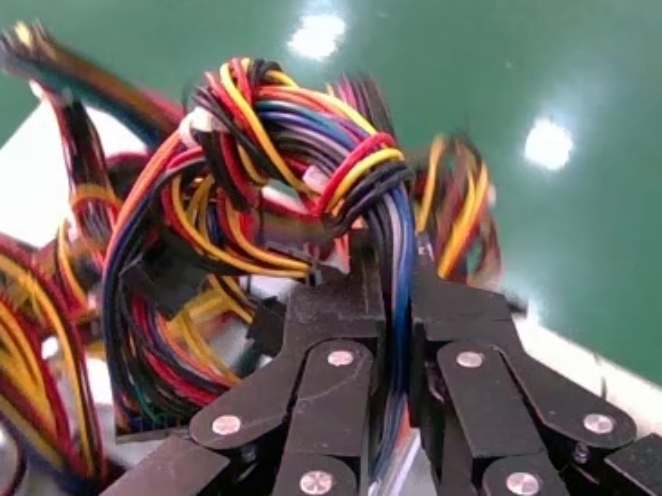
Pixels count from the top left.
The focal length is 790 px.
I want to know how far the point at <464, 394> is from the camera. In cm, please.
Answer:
It's roughly 10.7 cm from the lens.
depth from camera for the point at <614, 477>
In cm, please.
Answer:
9.4 cm or so.
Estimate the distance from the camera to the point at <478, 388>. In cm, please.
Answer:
10.9 cm, roughly.
